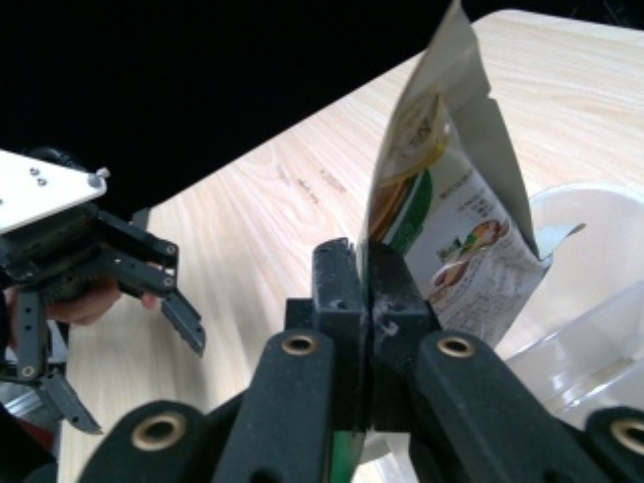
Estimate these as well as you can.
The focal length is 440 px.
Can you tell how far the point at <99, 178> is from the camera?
The camera is 219 mm from the point at <99, 178>.
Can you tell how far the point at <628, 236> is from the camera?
The camera is 185 mm from the point at <628, 236>.
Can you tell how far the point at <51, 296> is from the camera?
The camera is 247 mm from the point at <51, 296>.
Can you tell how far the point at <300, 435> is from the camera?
The camera is 52 mm from the point at <300, 435>.
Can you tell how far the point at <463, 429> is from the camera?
The camera is 55 mm from the point at <463, 429>.
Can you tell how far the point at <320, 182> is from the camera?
The camera is 425 mm from the point at <320, 182>.
